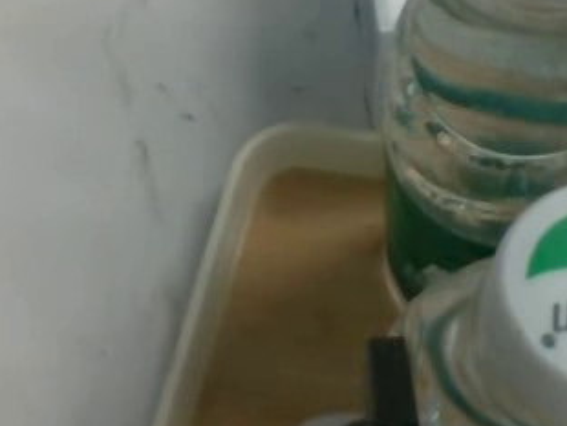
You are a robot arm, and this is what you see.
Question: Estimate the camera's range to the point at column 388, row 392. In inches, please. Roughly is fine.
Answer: ~6 inches

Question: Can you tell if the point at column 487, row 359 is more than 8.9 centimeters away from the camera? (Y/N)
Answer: Y

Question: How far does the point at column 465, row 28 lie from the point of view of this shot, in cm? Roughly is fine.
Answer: ~20 centimeters

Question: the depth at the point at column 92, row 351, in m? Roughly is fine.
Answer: ~0.35 meters

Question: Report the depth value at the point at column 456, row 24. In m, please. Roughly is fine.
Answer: ~0.21 meters

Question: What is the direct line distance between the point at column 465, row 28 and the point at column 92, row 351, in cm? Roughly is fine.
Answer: ~19 centimeters

